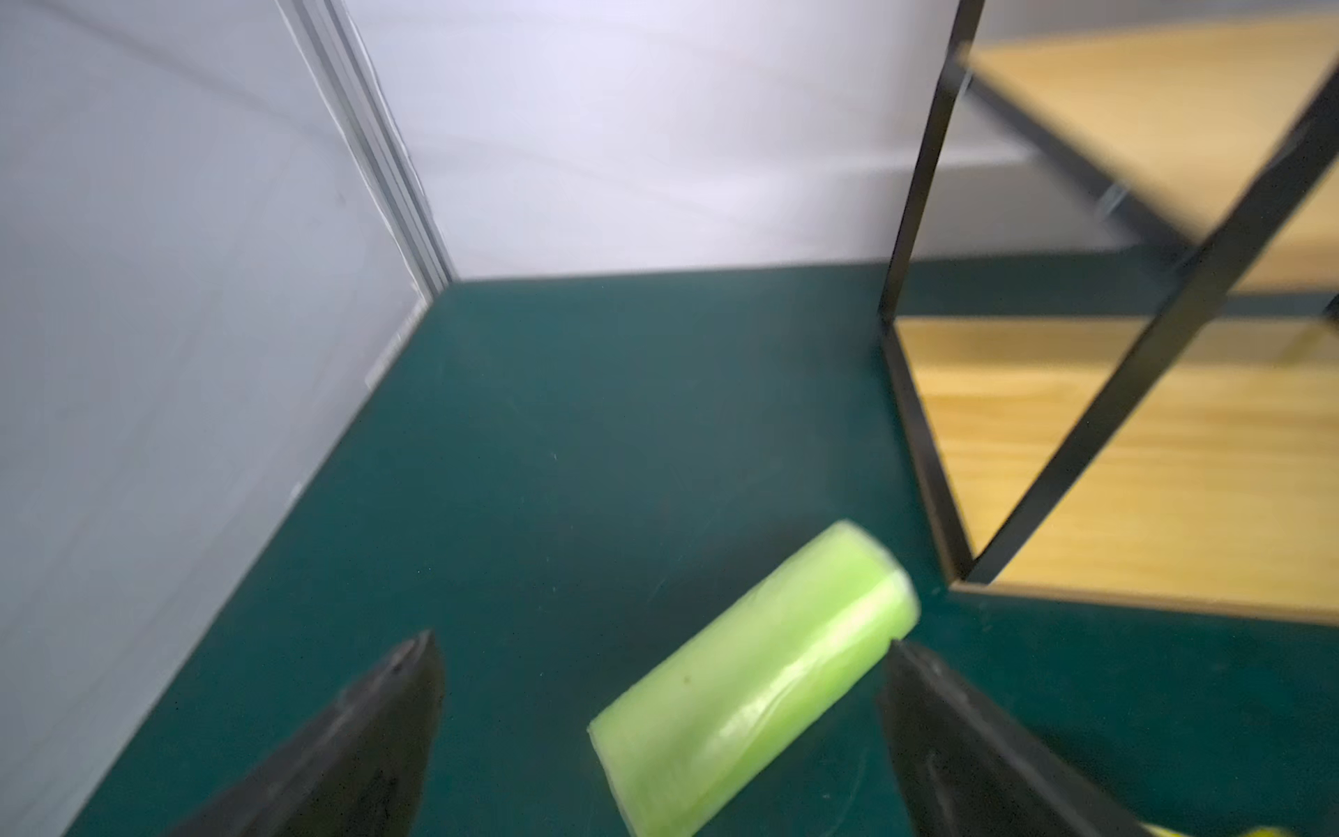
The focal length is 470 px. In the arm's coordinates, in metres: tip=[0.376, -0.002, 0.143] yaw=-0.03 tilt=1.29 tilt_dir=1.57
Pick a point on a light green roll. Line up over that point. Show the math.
Light green roll: pixel (704, 722)
Going straight down, the gripper lands at: (692, 783)
Gap right in the image ≈ 0.005 m
Gap up in the image ≈ 0.016 m
Image right, in the arm's axes = (cos(yaw), sin(yaw)) = (cos(-0.03), sin(-0.03)) = (1.000, -0.030)
Image up, in the arm's axes = (-sin(yaw), cos(yaw)) = (0.030, 1.000)
Move = gap right × image right + gap up × image up = 0.005 × (1.000, -0.030) + 0.016 × (0.030, 1.000) = (0.005, 0.016) m
New position = tip + move = (0.376, -0.002) + (0.005, 0.016) = (0.381, 0.014) m
Distance to move = √(0.005² + 0.016²) = 0.017 m
Lined up before moving (within 0.02 m)? 0.017 < 0.02, so yes
